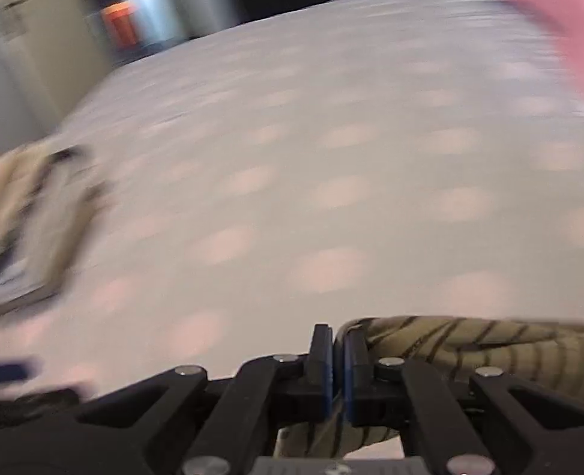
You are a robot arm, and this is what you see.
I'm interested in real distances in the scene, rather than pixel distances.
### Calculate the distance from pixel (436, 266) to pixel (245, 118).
Around 58.4 cm.

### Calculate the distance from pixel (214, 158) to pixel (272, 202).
Around 22.0 cm.

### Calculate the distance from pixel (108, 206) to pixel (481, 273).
Around 71.2 cm.

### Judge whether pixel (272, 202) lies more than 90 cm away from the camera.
No

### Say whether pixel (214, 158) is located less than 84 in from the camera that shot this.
Yes

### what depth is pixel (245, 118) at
Close to 93.4 cm.

